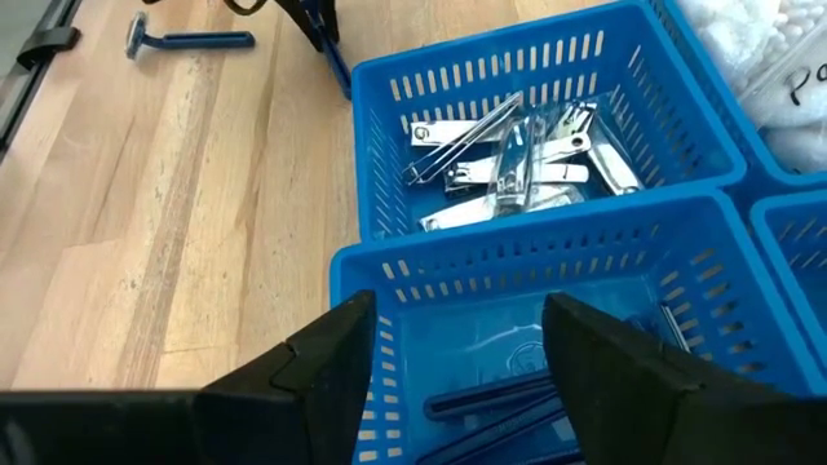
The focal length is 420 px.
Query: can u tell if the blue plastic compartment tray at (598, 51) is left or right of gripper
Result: right
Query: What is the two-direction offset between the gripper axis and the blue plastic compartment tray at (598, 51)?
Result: right 88 millimeters and up 70 millimeters
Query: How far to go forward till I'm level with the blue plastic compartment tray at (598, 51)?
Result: 148 millimeters
